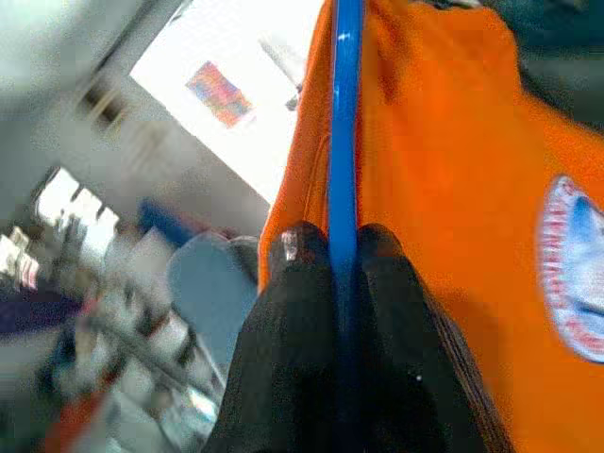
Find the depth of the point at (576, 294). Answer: Its depth is about 16.4 cm.
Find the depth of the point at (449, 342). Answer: Its depth is about 6.2 cm.
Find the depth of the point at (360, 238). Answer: Its depth is about 9.1 cm.
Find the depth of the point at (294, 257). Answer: Its depth is about 7.9 cm.
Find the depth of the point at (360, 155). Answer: Its depth is about 11.8 cm.
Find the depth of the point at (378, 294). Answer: Its depth is about 6.8 cm.
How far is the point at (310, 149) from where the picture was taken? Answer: About 11.2 cm from the camera.
